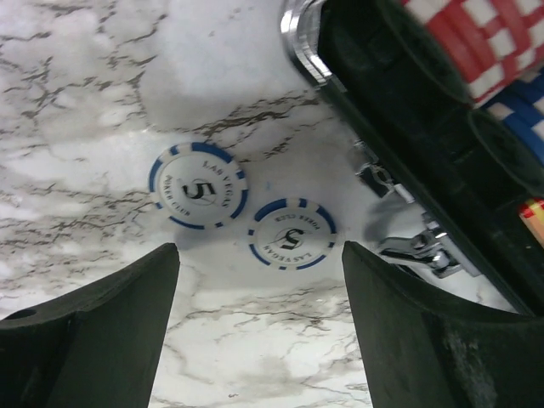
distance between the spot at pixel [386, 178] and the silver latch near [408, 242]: 4 cm.
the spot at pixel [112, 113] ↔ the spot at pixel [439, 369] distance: 12 cm.
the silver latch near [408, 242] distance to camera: 13 cm.
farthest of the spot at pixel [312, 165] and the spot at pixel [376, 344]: The spot at pixel [312, 165].
